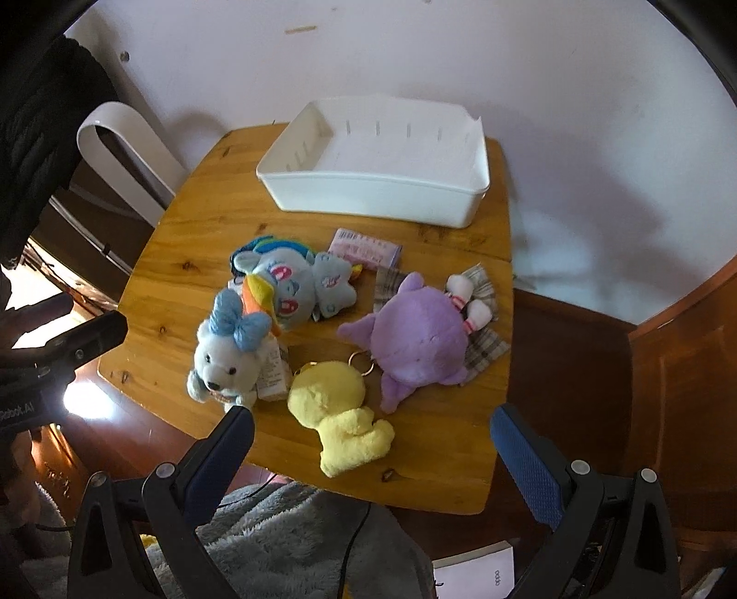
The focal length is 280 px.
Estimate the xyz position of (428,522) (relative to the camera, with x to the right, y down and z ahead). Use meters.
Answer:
(0.192, 0.681, 0.761)

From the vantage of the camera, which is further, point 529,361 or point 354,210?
point 529,361

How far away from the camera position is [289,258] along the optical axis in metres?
0.289

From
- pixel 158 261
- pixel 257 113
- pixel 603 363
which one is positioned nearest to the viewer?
pixel 158 261

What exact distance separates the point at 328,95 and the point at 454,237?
40.1 cm

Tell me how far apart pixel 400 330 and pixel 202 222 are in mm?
364

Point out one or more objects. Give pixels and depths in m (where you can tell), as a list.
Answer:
- white plastic bin [368,194]: 0.339 m
- soft yellow plush duck [338,414]

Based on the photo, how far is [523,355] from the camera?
3.092ft

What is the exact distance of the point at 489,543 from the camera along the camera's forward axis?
715mm

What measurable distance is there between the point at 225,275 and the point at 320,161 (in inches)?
9.96

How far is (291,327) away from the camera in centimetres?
30.6

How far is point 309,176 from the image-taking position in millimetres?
315

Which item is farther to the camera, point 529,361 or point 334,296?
point 529,361

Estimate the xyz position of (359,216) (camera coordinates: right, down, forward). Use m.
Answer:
(-0.016, -0.146, 0.387)

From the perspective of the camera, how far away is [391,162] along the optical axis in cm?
43.4

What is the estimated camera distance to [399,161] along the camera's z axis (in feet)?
1.427

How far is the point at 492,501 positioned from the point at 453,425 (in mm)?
790

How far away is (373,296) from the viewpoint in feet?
1.090
